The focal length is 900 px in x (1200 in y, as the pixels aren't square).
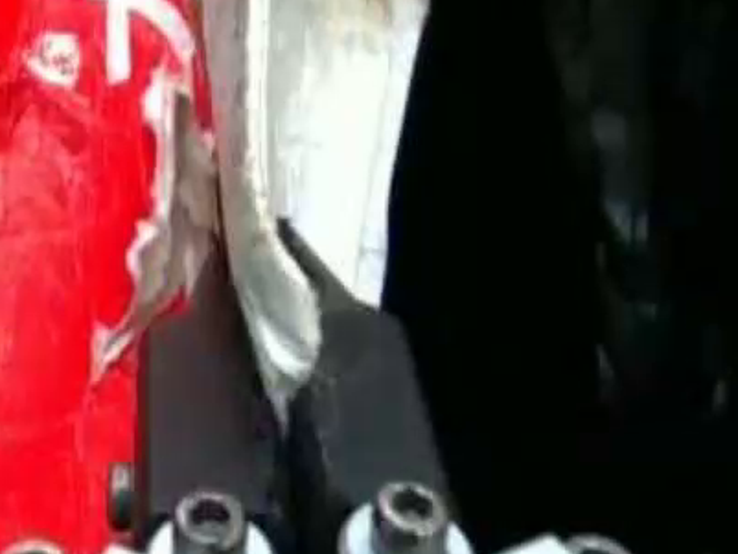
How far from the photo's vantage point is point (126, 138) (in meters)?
0.134

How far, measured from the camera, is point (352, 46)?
14.7 centimetres

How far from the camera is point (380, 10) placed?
0.150m

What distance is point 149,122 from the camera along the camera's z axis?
0.135m

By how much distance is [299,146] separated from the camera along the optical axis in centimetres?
14.1

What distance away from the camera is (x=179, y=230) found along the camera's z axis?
134 mm

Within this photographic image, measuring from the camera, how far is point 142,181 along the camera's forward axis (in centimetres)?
13.5
